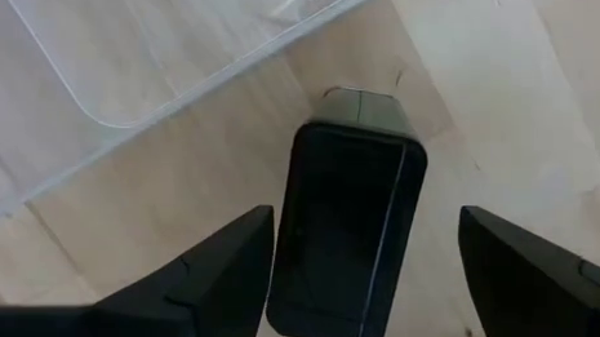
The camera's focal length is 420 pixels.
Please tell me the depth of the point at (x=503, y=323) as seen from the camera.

83 mm

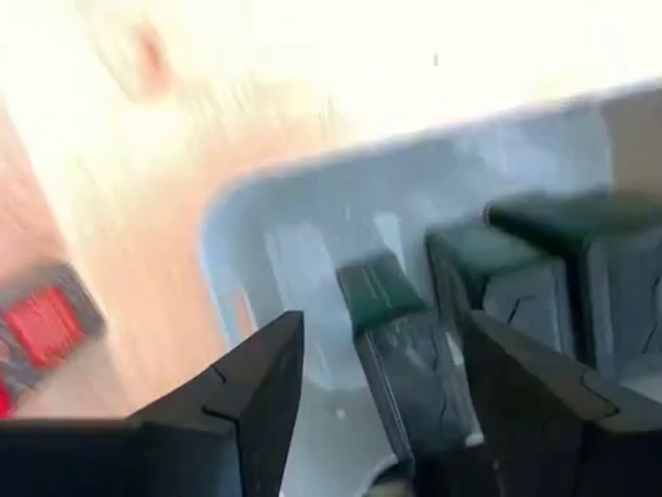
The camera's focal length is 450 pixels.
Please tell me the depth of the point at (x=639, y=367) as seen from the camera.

154 mm

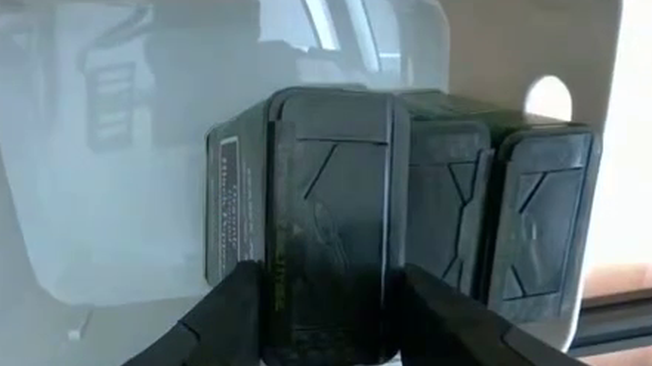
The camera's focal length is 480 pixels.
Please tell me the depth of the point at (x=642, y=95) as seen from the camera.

231 mm

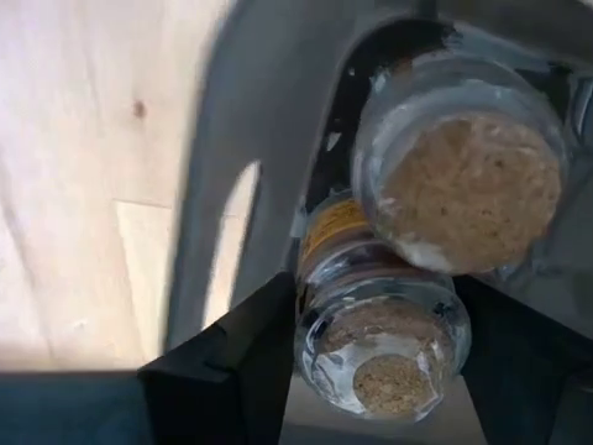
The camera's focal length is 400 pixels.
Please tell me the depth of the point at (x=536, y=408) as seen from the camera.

60 mm

